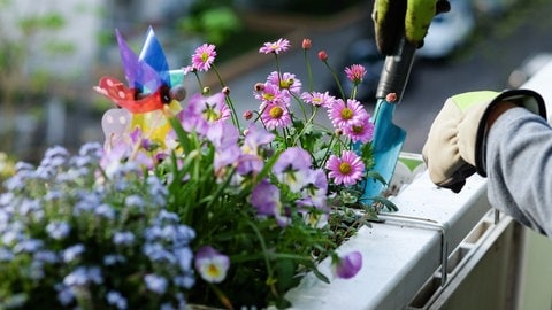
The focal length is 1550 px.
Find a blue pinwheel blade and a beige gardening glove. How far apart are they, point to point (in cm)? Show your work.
Blue pinwheel blade: pixel (137, 69), depth ≈ 174.7 cm
Beige gardening glove: pixel (467, 134), depth ≈ 169.3 cm
Gap in the image plane ≈ 37.4 cm
Depth gap = 174.7 - 169.3 = 5.4 cm
Total distance = √(gap in the image plane² + depth gap²) = √(37.4² + 5.4²) = 37.8 cm
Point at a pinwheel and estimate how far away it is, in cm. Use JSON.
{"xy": [142, 92], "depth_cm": 174.8}
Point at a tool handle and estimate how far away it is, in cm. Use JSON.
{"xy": [397, 70], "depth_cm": 205.1}
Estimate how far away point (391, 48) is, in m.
2.058
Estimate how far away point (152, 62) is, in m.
1.775
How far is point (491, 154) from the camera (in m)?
1.647
